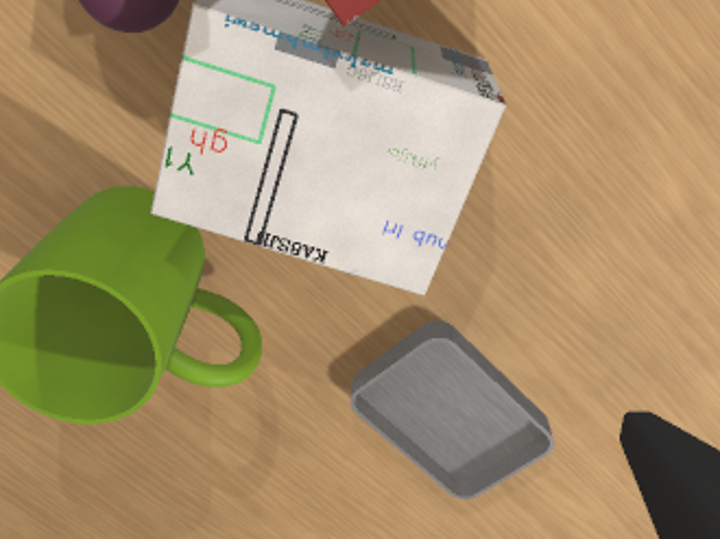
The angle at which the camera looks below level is 60 deg.
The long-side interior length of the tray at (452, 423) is 10 cm.
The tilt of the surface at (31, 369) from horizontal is 90 deg.
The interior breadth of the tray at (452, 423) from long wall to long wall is 6 cm.
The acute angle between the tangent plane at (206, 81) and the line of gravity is 90 deg.
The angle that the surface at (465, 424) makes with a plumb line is 90 deg.
